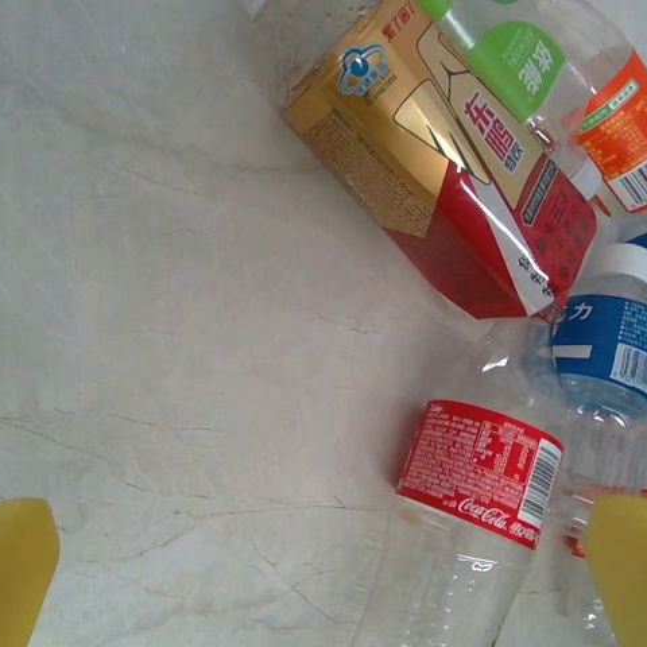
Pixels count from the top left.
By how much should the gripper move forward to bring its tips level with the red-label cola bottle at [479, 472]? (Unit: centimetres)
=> About 9.5cm along the axis.
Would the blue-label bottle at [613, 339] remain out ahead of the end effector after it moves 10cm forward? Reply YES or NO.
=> YES
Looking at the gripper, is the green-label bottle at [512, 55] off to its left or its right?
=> Right, that's it.
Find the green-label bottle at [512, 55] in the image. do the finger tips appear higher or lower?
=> In the image, the finger tips appear lower than the green-label bottle at [512, 55].
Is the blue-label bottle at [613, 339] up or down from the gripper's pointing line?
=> It's down in the gripper's frame.
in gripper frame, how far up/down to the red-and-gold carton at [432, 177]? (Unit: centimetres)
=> Shift 3.5cm up.
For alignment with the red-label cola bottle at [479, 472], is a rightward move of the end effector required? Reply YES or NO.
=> YES
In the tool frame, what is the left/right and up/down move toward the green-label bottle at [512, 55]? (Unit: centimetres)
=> The gripper should go 8.4cm right and 7.7cm up.
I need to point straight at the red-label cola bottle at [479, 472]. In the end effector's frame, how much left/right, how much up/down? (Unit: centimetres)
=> It's 6.4cm right and 7.2cm down.
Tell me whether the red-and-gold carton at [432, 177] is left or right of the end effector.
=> Right, that's it.
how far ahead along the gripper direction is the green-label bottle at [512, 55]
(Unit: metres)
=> About 0.183m, forward only.
